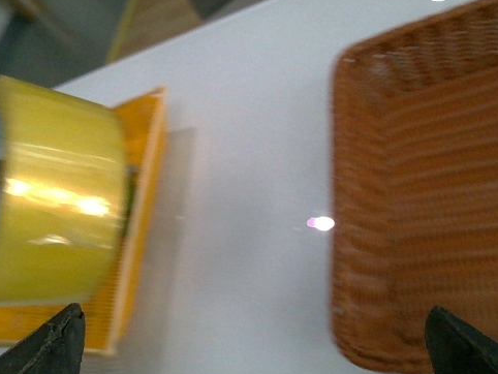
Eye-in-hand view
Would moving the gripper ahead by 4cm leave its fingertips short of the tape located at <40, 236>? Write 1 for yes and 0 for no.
1
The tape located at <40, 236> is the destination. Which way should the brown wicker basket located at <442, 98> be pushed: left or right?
Left
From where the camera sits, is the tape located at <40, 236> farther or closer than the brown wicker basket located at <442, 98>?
Closer
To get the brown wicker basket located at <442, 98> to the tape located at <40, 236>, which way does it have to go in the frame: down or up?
Down
